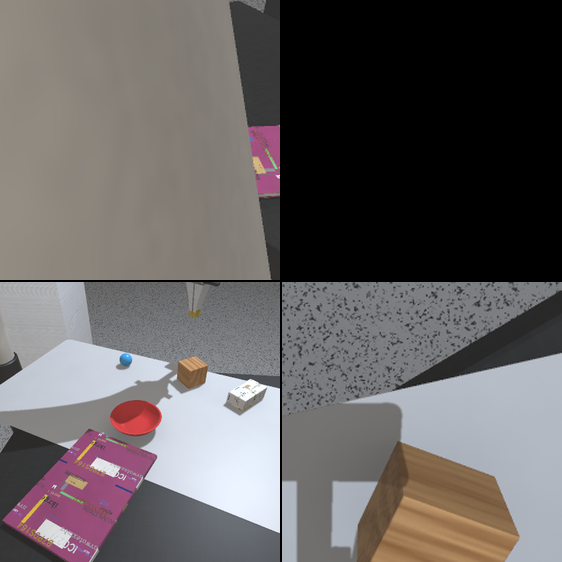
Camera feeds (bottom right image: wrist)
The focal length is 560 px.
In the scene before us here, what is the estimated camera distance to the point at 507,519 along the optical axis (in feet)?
0.741

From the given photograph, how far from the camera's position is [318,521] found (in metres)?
0.263

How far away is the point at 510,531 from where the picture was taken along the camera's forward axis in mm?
218

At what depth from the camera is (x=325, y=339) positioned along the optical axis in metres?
1.148

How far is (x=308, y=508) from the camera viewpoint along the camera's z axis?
10.22 inches

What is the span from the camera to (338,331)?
3.752 ft

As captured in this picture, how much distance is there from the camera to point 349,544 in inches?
10.61
